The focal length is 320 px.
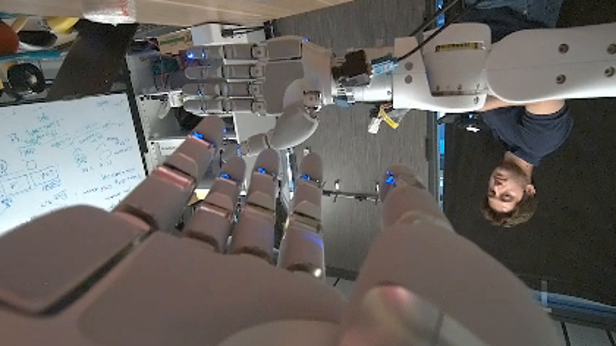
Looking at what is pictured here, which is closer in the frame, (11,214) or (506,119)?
(506,119)

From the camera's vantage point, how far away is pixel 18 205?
5.209 feet

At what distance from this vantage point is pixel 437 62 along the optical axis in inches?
13.15

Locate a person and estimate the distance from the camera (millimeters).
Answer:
(512,183), 1304 millimeters

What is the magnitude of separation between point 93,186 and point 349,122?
1.485 meters

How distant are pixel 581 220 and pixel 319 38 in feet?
5.346

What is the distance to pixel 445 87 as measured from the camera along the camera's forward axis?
334 mm

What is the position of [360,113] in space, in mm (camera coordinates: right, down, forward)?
(303, -316, 1870)

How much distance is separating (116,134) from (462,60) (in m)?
2.040

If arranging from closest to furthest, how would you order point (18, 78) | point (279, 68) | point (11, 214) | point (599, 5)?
point (279, 68) → point (18, 78) → point (599, 5) → point (11, 214)

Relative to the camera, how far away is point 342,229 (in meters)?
2.131

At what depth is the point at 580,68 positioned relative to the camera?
0.906 ft

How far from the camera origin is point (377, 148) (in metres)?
1.875

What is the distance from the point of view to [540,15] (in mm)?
1253

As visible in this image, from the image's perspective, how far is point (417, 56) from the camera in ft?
1.119

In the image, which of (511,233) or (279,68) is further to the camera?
(511,233)

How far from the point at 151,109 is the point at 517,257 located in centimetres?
231.8

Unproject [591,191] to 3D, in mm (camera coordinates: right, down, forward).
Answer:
(1361, 81, 1526)
